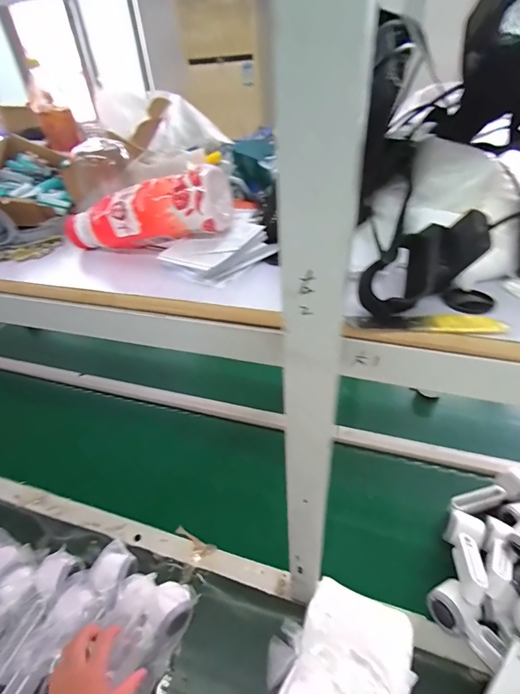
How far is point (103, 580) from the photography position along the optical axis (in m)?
0.584

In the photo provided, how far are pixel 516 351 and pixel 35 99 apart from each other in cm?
108.8

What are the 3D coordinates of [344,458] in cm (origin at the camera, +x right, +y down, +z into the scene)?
(18.8, 25.0, 79.3)

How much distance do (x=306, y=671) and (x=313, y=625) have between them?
0.051 m

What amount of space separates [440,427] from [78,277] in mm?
884

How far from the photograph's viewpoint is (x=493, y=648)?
1.633 ft

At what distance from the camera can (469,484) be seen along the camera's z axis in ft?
2.305

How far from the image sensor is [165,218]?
14.08 inches

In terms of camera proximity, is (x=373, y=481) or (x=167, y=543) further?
(x=373, y=481)

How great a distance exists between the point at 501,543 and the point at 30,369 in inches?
49.82

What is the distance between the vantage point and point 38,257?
16.79 inches

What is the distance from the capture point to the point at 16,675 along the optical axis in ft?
1.680

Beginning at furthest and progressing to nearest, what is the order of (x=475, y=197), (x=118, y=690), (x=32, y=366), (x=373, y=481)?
1. (x=32, y=366)
2. (x=373, y=481)
3. (x=118, y=690)
4. (x=475, y=197)

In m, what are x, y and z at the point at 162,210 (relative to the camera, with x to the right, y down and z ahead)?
(-0.098, -0.138, 0.357)

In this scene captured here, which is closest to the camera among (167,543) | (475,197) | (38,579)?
(475,197)

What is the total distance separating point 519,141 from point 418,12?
48.1 cm

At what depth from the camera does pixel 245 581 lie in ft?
2.058

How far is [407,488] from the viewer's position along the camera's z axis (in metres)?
0.725

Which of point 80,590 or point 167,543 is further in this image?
point 167,543

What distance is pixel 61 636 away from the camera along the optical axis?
0.518m

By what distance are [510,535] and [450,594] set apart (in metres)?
0.139

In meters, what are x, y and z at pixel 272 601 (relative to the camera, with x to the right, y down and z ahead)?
(0.020, 0.425, 0.592)
